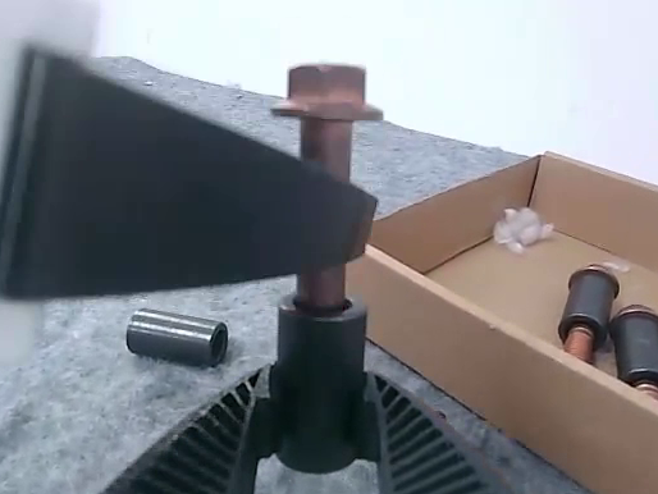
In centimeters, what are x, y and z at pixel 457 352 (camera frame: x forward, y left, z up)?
(19.0, -4.2, -3.5)

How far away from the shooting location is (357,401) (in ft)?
0.39

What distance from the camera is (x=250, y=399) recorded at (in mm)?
110

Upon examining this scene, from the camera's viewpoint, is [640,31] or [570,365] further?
[640,31]

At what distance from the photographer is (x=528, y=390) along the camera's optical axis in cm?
17.3

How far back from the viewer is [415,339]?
8.01 inches

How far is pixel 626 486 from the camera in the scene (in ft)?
0.52

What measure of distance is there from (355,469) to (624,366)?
10.0 centimetres

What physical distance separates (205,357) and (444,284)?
0.373 feet

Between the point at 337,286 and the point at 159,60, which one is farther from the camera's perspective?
the point at 159,60

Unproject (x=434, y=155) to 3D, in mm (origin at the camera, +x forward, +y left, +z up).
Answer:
(403, -73, 63)

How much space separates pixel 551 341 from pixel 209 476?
0.17 m

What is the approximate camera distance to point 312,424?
0.12 m

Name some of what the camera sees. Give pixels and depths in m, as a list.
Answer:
- bolt (325, 91): 0.095 m
- spare sleeve (177, 337): 0.205 m

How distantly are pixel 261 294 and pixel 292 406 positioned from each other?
0.449 feet

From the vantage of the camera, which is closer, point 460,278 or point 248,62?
point 460,278

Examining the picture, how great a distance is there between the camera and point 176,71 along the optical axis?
57.2 cm

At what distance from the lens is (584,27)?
1.189ft
